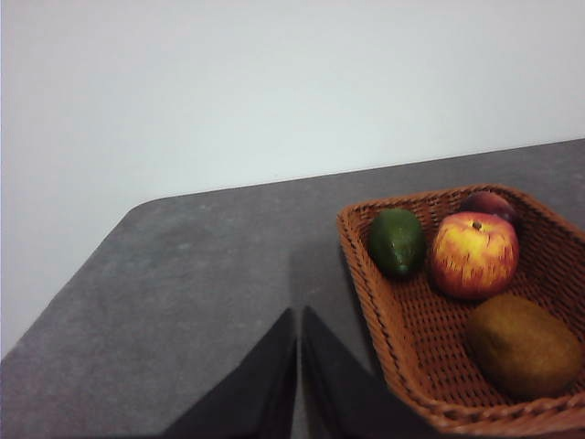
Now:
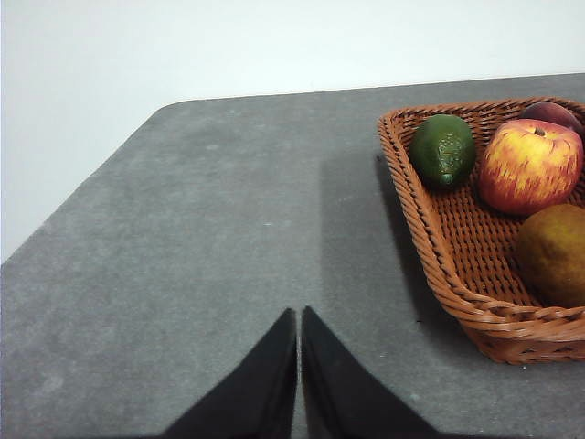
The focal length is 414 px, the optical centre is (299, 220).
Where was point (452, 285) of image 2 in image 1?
[409, 391]
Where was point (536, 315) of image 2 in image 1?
[484, 415]
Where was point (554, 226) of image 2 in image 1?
[496, 318]
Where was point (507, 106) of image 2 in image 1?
[450, 195]
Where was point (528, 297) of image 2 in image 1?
[486, 385]
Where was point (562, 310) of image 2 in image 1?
[507, 408]
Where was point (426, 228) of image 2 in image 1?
[383, 329]
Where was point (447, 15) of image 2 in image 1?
[392, 108]
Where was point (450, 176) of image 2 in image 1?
[405, 266]
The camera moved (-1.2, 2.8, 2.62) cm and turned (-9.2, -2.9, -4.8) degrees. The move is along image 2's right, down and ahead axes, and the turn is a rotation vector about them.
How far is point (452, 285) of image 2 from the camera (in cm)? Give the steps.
Match in image 1: (409, 391)
Lens distortion: small
Corrected for the turn = (409, 391) rotated by (9.2, 2.9, 4.8) degrees = (414, 328)
Parallax in y = 328 - 285 = 43 px
Pixels from centre = 328 - 220 = 108 px
Depth = (focal length * move down - pixels from centre * move ahead) / parallax = (414 * 2.8 - 108 * 2.62) / 43 = (1159.2 - 282.96) / 43 = 876.24 / 43 = 20.4 cm
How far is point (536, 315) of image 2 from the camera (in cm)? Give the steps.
Match in image 1: (484, 415)
Lens distortion: small
Corrected for the turn = (484, 415) rotated by (9.2, 2.9, 4.8) degrees = (483, 357)
Parallax in x = 483 - 536 = -53 px
Pixels from centre = 483 - 299 = 184 px
Depth = (focal length * move right - pixels from centre * move ahead) / parallax = (414 * (-1.2) - 184 * 2.62) / (-53) = (-496.8 - 482.08) / (-53) = -978.88 / (-53) = 18.5 cm
